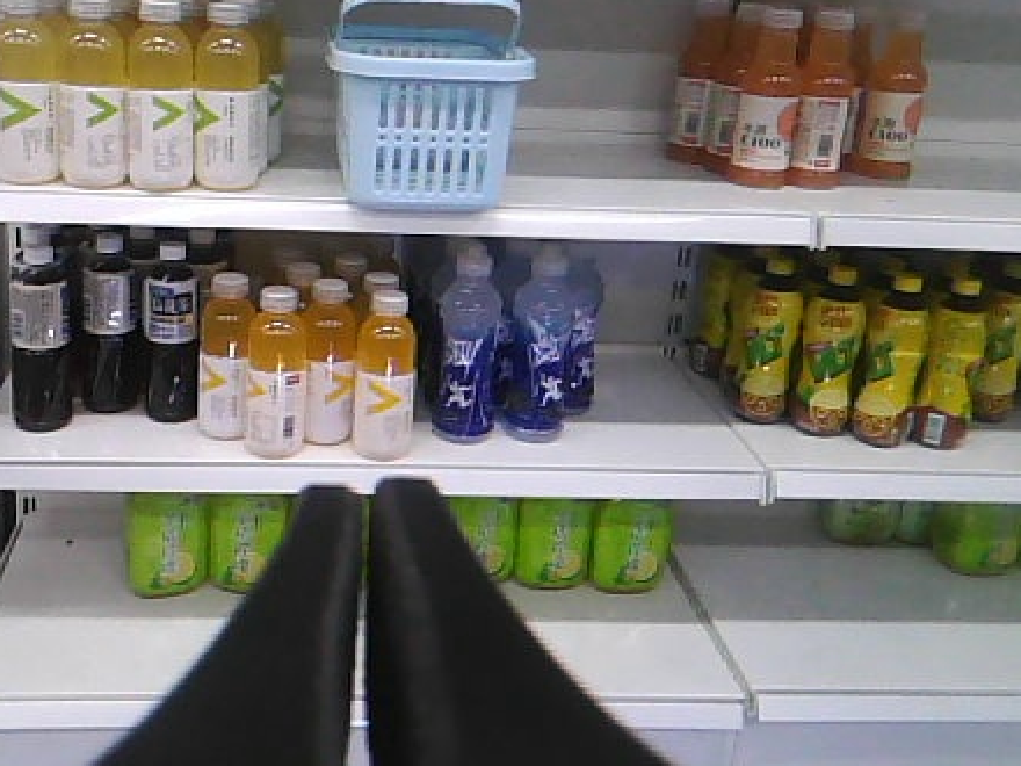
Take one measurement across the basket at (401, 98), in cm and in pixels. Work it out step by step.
Actual size ≈ 17.2 cm
Edges: (336, 97), (517, 102)
Size in pixels = √((517 - 336)² + (102 - 97)²) = 181 px
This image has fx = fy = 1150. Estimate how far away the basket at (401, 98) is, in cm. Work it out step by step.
Distance from the camera = focal length · actual size / size in pixels = 1150 · 17.2 / 181 = 109.3 cm
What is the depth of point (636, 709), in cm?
128.7
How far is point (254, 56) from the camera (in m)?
1.139
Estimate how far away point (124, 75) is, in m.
1.116
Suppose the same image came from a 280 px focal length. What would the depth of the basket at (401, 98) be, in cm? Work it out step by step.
Distance from the camera = focal length · actual size / size in pixels = 280 · 17.2 / 181 = 26.6 cm
